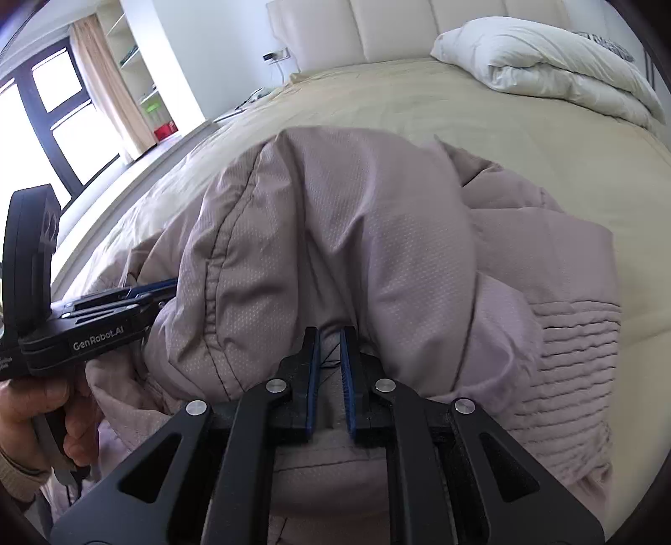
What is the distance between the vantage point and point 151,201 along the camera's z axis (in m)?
0.473

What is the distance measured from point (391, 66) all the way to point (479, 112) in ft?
2.718

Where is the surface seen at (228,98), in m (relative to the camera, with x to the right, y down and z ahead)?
(-0.721, -1.252, 1.493)

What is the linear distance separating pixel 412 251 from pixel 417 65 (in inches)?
47.27

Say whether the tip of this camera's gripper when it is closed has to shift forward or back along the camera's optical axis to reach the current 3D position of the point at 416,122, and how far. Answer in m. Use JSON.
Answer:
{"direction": "forward", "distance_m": 0.244}

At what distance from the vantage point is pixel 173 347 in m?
0.103

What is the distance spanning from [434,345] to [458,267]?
0.111 ft

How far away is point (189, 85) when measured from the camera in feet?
3.979

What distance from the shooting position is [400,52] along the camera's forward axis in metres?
0.941

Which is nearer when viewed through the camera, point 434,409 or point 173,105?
point 434,409

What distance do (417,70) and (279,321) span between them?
1.124 meters

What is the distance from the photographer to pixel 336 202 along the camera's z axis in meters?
0.117

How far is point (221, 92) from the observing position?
142.6 centimetres

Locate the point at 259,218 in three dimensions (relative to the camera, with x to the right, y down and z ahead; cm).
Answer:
(-3.1, -2.3, 11.3)

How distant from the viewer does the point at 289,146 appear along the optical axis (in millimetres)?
129

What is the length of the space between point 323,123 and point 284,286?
47.2 centimetres

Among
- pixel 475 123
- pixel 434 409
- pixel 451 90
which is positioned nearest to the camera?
pixel 434 409

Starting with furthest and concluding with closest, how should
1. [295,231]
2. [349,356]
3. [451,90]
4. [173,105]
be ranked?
[173,105]
[451,90]
[295,231]
[349,356]

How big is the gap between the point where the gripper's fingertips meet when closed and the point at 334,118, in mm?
500

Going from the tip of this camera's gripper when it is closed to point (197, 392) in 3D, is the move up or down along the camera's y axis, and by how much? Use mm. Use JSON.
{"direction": "down", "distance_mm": 21}

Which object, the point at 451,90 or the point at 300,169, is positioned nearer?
the point at 300,169

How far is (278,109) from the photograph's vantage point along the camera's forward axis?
2.305 feet

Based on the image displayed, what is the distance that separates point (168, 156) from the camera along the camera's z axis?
119.5 centimetres

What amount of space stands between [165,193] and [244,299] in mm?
510

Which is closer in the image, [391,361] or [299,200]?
[391,361]

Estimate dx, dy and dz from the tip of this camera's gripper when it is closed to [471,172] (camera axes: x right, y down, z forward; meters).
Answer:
(0.103, -0.108, 0.029)

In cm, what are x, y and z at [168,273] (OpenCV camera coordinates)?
(-12.7, 0.3, 18.1)
